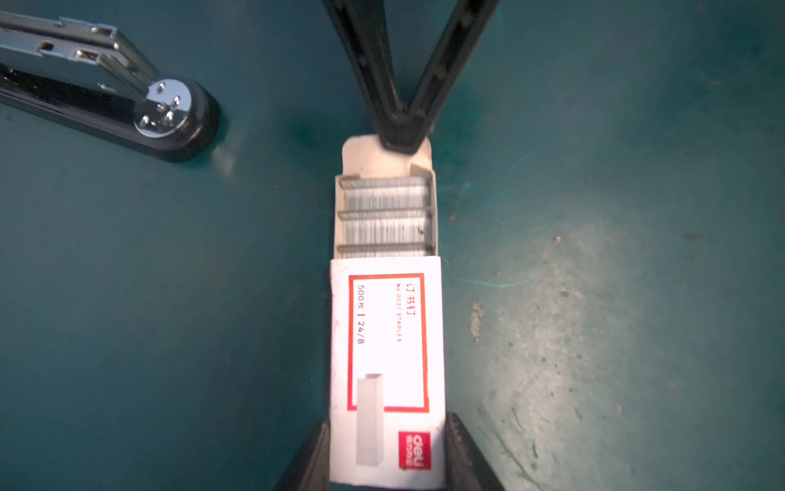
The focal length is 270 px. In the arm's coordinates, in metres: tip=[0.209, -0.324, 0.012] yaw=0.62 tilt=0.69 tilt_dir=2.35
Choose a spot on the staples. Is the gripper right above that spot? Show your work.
Staples: pixel (384, 217)
Going straight down, the gripper lands at: (385, 423)
Gap right in the picture ≈ 0.001 m
Gap up in the picture ≈ 0.070 m
Picture right, in the arm's axes = (cos(yaw), sin(yaw)) = (cos(0.62), sin(0.62)) = (0.814, 0.581)
Picture up, in the arm's axes = (-sin(yaw), cos(yaw)) = (-0.581, 0.814)
Move = gap right × picture right + gap up × picture up = 0.001 × (0.814, 0.581) + 0.070 × (-0.581, 0.814) = (-0.040, 0.058) m
New position = tip + move = (0.209, -0.324) + (-0.040, 0.058) = (0.169, -0.266) m
Distance to move = √((-0.040)² + 0.058²) = 0.070 m
Lined up (within 0.02 m)? 0.070 ≥ 0.02, so no
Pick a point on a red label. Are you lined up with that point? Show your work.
Red label: pixel (415, 451)
Going straight down, the gripper lands at: (385, 423)
Gap right in the picture ≈ 0.011 m
Gap up in the picture ≈ -0.004 m
Picture right, in the arm's axes = (cos(yaw), sin(yaw)) = (cos(0.62), sin(0.62)) = (0.814, 0.581)
Picture up, in the arm's axes = (-sin(yaw), cos(yaw)) = (-0.581, 0.814)
Move = gap right × picture right + gap up × picture up = 0.011 × (0.814, 0.581) + (-0.004) × (-0.581, 0.814) = (0.011, 0.003) m
New position = tip + move = (0.209, -0.324) + (0.011, 0.003) = (0.220, -0.321) m
Distance to move = √(0.011² + 0.003²) = 0.011 m
Lined up (within 0.02 m)? 0.011 < 0.02, so yes
